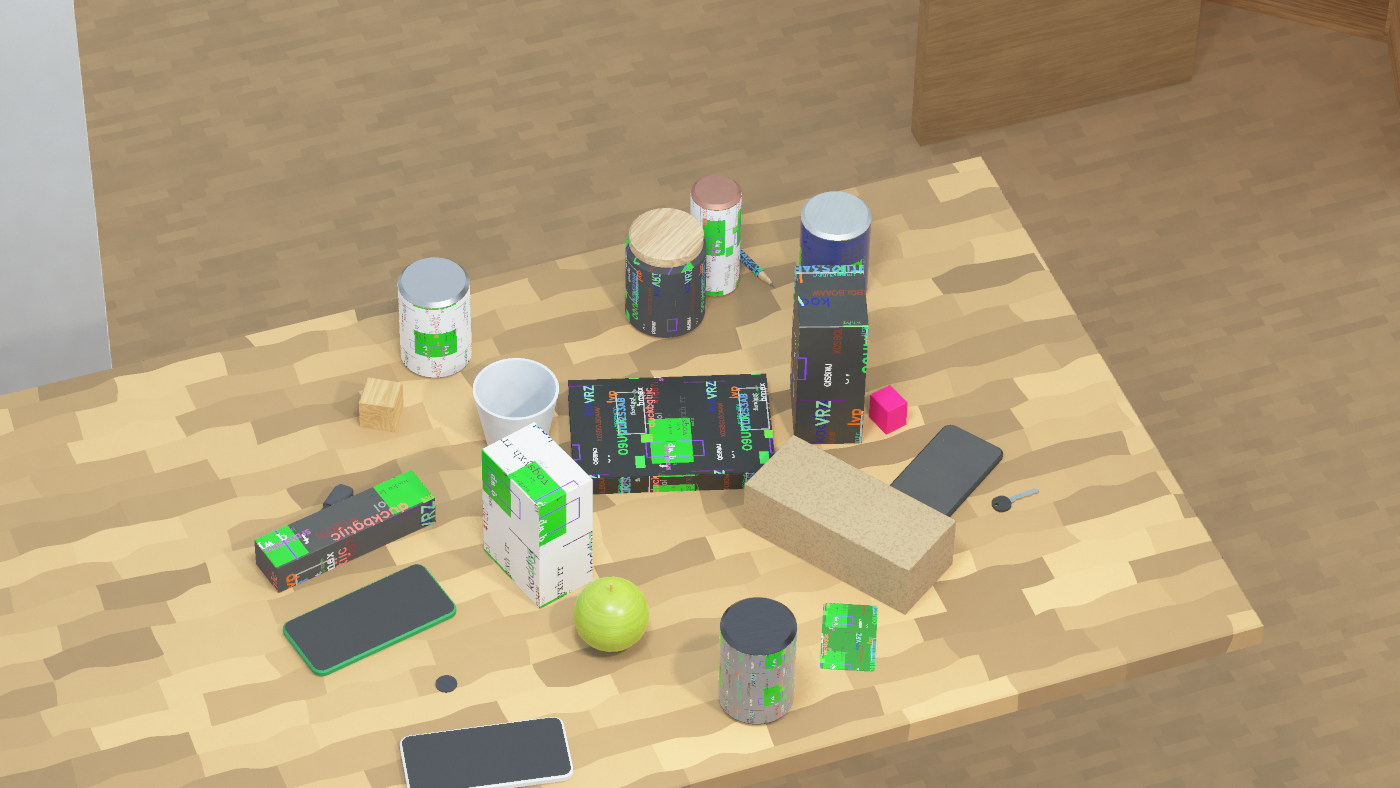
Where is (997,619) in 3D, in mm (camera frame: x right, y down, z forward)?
(294, 223, 4582)

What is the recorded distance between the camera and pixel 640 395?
475.7cm

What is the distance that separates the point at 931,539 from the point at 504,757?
0.481m

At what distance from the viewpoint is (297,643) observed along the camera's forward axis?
453.4cm

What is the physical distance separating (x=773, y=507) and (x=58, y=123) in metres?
1.017

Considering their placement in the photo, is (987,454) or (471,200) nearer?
(987,454)

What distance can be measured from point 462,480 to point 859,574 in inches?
16.71

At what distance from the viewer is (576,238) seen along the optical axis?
19.876 ft

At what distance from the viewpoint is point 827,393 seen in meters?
4.691

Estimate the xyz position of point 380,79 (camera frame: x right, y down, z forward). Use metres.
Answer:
(-0.432, -0.426, 6.268)

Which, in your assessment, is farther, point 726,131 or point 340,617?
point 726,131

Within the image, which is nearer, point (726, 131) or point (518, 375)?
point (518, 375)

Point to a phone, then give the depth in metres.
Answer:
(948, 469), 4.712 metres

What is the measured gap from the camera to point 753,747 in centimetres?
446.2

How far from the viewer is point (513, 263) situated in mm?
6023

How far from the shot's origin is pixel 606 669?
4.528 m

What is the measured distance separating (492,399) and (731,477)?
260 mm

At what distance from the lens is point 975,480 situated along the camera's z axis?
4.701 metres

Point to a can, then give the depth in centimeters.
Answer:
(757, 660), 440.9 centimeters
